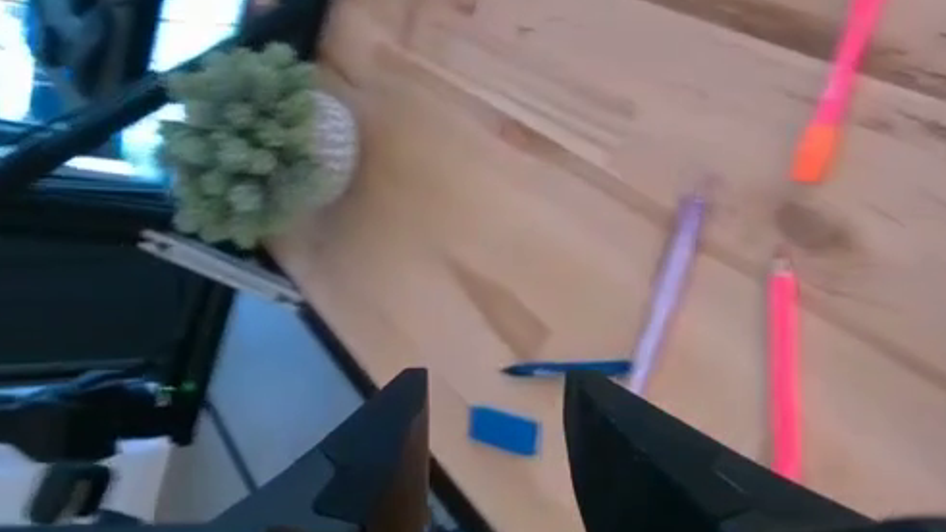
> Where does the pink pencil seen at 819,141 sit, left or right, with respect to the gripper?
right
> Report the pink pencil seen at 819,141's offset above or below the gripper's aim line in the end effector's frame.
20 millimetres up
> what depth is the pink pencil seen at 819,141 at
approximately 269 millimetres
